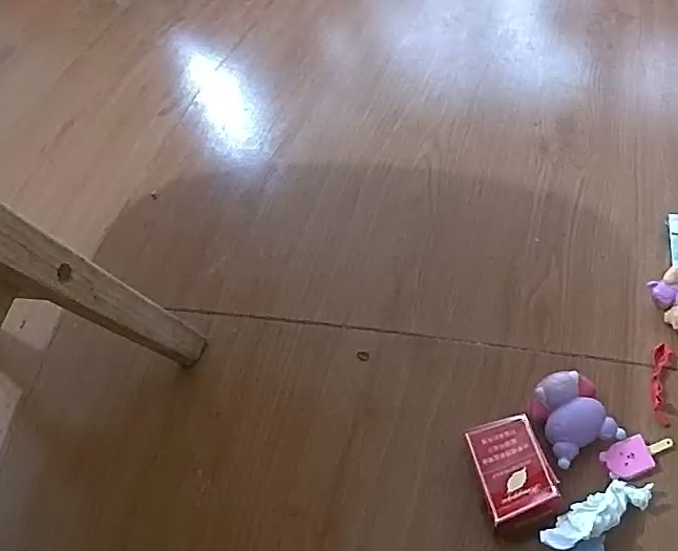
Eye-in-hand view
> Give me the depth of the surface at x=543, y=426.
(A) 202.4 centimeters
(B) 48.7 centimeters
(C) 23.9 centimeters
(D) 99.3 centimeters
(B) 48.7 centimeters
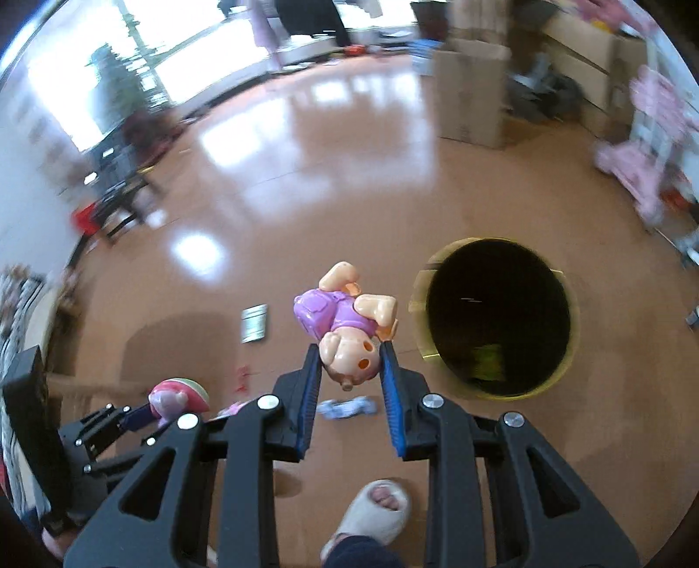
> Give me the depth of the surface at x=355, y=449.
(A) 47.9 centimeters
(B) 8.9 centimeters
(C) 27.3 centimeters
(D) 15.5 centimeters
(A) 47.9 centimeters
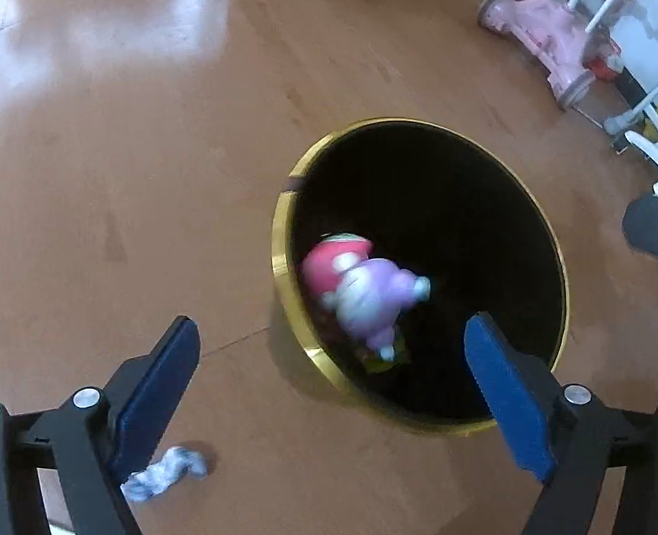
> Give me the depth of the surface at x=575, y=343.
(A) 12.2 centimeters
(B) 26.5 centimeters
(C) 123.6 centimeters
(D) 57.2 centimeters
(D) 57.2 centimeters
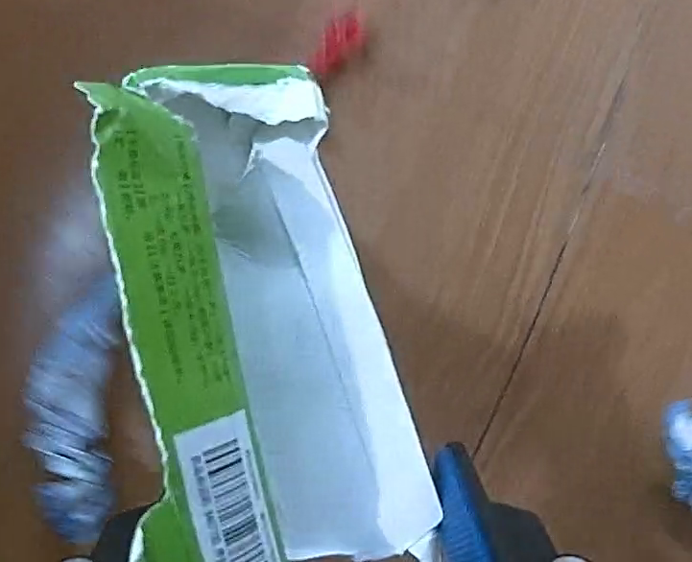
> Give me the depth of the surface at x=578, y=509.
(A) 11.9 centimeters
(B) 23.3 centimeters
(B) 23.3 centimeters
